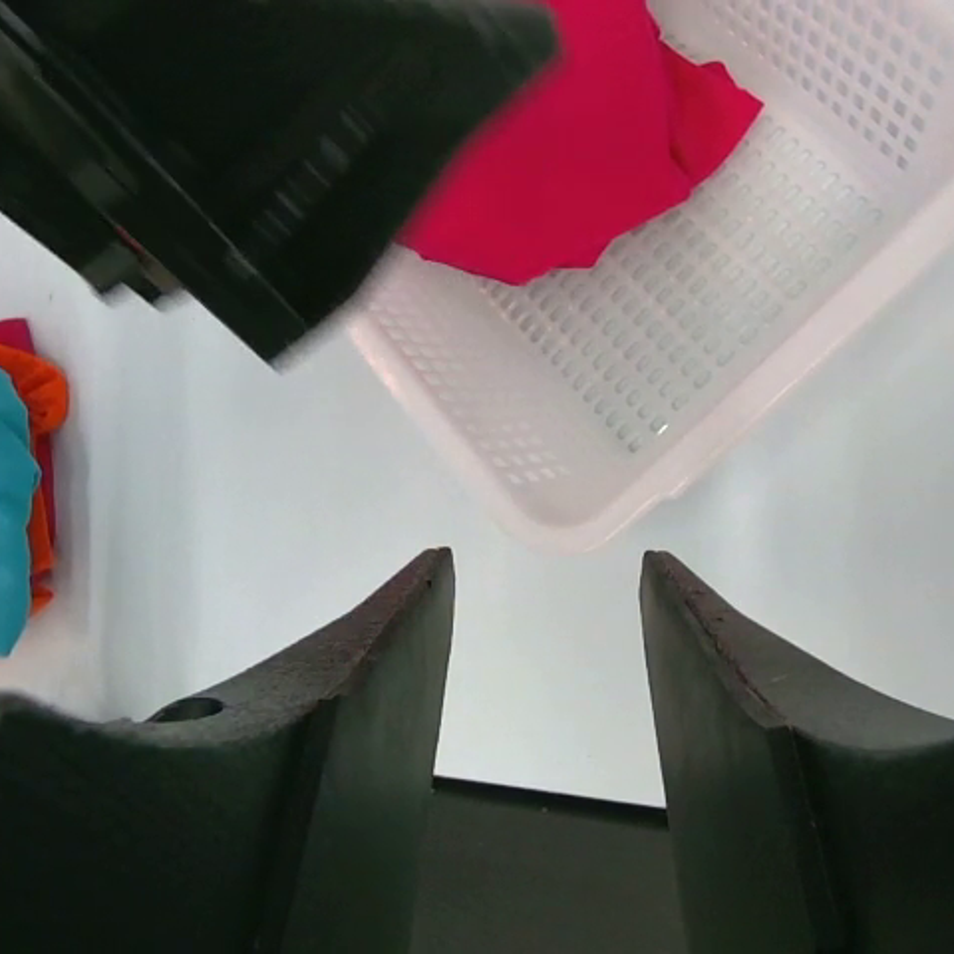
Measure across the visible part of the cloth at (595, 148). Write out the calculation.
Physical span ≈ 14.0 cm
Edge pixels: (512, 283), (662, 41)
Span in the image = √((662 − 512)² + (283 − 41)²) = 285 px
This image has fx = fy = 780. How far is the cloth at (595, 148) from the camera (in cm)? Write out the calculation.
Depth = focal length × physical span / span in the image = 780 × 14.0 / 285 = 38.3 cm
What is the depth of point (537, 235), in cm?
41.2
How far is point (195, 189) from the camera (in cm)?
13.2
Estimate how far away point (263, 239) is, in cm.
14.0
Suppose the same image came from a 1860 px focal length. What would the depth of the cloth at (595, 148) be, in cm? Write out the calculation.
Depth = focal length × physical span / span in the image = 1860 × 14.0 / 285 = 91.4 cm
